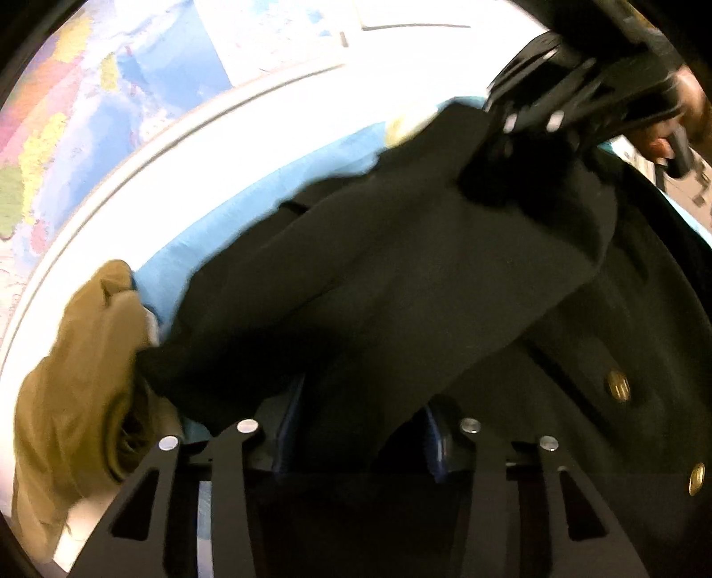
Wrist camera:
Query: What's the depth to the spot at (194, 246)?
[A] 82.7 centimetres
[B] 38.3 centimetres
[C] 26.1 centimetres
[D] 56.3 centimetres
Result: C
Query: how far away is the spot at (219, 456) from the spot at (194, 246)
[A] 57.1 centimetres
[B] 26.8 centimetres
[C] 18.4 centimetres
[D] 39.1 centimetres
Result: B
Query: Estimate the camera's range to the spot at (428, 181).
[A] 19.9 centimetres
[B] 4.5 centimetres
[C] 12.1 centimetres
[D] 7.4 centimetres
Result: C
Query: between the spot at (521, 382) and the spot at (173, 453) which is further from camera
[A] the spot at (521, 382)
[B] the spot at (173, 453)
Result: A
